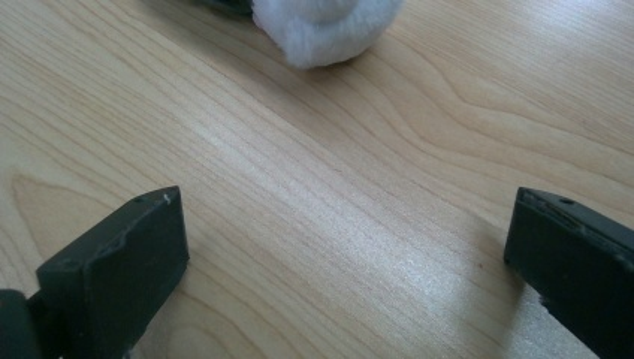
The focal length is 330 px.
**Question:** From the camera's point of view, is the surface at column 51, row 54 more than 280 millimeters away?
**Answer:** No

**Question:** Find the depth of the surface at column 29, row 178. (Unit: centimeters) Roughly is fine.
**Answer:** That's 11 centimeters.

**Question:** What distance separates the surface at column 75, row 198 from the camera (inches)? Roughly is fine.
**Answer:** Approximately 4 inches.

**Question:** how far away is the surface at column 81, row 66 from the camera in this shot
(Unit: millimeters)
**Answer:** 131 millimeters, roughly.

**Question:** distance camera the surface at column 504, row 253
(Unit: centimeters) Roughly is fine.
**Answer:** About 9 centimeters.

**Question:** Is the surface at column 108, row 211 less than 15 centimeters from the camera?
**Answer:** Yes

